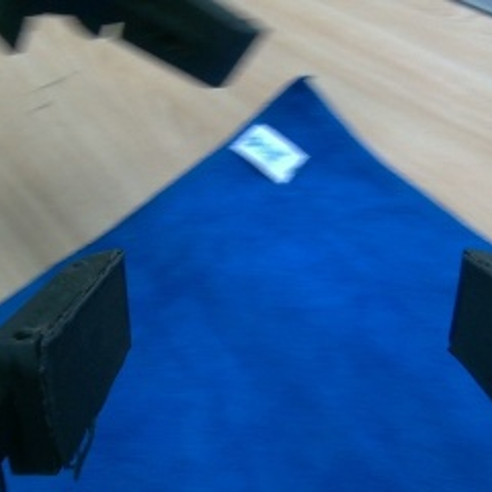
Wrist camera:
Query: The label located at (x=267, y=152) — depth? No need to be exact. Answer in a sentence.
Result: From where the picture was taken, the label located at (x=267, y=152) is about 0.25 m away.
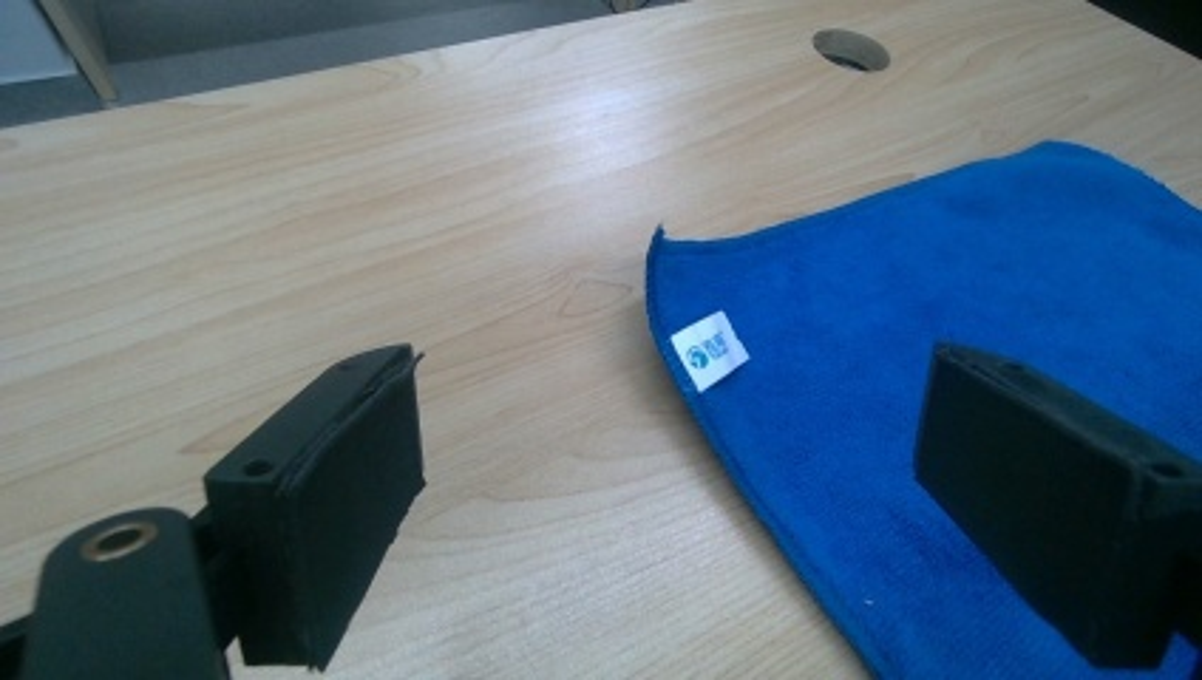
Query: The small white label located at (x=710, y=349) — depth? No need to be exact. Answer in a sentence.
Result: From where the picture was taken, the small white label located at (x=710, y=349) is about 0.21 m away.
